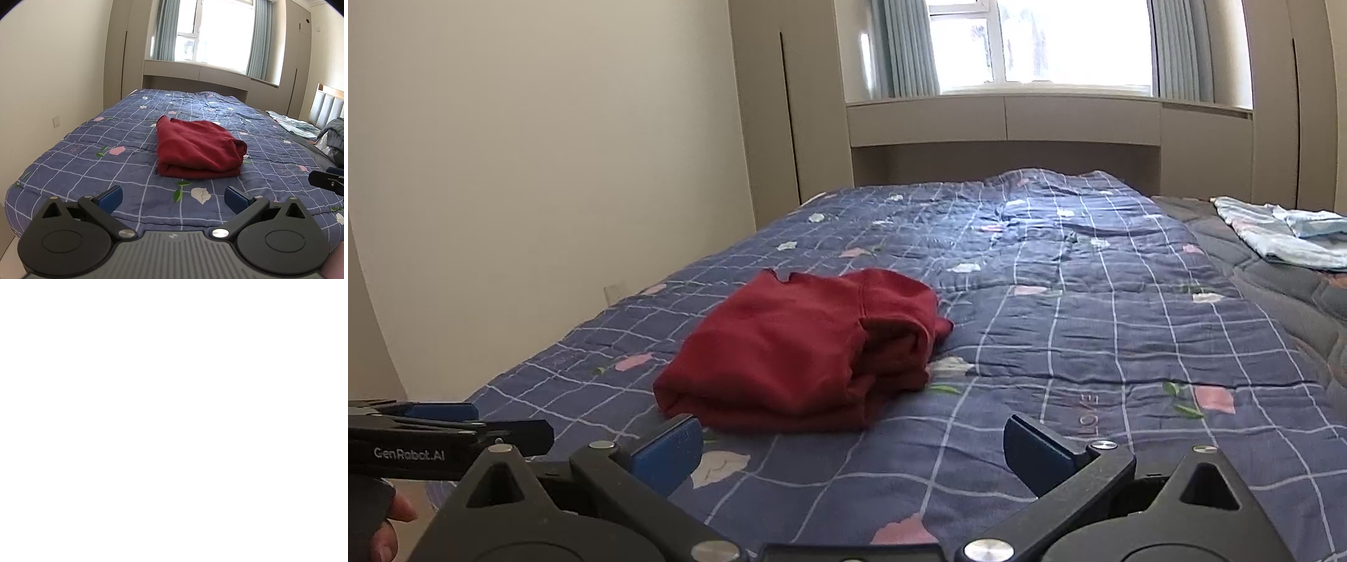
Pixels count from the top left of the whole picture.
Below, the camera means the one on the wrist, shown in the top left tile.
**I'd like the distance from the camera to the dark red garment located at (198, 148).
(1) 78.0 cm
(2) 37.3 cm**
2

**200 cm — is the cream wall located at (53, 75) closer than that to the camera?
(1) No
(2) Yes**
2

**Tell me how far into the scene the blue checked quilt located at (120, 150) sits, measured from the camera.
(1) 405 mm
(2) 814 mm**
1

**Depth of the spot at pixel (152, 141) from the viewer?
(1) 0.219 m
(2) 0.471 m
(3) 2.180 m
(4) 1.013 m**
2

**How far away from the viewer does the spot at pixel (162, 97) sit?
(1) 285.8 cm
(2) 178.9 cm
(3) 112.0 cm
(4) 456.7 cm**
3

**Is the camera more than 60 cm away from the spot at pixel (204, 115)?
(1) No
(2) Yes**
2

